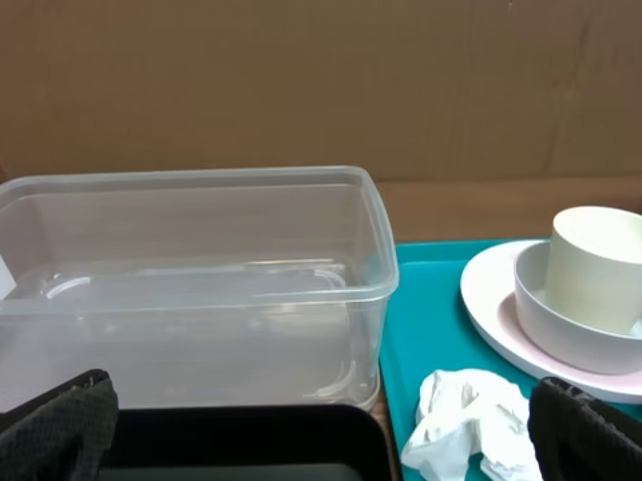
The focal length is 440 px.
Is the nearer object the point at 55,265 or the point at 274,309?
the point at 274,309

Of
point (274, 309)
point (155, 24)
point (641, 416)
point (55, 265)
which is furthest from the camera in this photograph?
point (155, 24)

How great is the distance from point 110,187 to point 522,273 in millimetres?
352

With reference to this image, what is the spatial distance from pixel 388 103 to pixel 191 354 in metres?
0.412

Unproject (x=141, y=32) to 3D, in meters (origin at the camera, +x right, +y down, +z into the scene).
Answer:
(-0.216, -0.250, 0.521)

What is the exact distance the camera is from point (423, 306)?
376 millimetres

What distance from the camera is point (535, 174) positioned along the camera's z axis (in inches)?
24.19

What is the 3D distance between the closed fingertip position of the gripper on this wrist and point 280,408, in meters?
0.157

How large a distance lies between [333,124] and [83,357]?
0.411 meters

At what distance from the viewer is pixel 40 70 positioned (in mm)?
542

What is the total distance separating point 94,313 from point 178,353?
0.070 metres

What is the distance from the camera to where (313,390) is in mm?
295

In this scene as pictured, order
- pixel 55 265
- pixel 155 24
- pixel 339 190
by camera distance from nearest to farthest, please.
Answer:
pixel 339 190 < pixel 55 265 < pixel 155 24

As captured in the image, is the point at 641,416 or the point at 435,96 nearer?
the point at 641,416

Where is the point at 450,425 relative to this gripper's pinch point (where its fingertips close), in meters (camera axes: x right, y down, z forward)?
(0.068, 0.063, 0.130)

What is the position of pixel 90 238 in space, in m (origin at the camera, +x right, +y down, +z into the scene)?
(-0.213, -0.002, 0.401)

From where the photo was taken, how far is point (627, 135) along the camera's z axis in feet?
1.923

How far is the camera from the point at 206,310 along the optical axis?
233 mm

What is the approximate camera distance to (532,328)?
31.6 cm

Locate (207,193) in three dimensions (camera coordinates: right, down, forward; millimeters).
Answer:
(-98, -41, 378)

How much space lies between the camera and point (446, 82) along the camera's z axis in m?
0.551

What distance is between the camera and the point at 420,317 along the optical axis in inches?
14.33

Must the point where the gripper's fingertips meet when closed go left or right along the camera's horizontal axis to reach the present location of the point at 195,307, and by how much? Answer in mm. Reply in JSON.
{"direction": "left", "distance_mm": 65}

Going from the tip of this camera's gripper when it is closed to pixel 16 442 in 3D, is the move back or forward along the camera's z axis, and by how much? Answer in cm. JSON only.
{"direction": "back", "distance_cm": 2.9}

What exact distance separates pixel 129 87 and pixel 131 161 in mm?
100

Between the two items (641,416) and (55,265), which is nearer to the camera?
(641,416)
